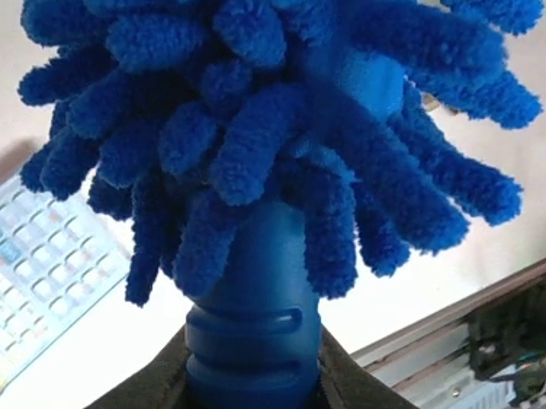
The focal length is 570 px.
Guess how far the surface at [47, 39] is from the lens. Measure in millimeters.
The camera is 98 millimeters from the surface at [47, 39].

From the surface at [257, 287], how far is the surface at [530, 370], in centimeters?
The distance is about 56.8 centimeters.

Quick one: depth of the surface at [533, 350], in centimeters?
I'd say 56.3 centimeters.

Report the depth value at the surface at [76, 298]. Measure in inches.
Approximately 11.4 inches.

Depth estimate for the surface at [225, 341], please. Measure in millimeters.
The camera is 100 millimeters from the surface at [225, 341].

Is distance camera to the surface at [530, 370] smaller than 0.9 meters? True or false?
true

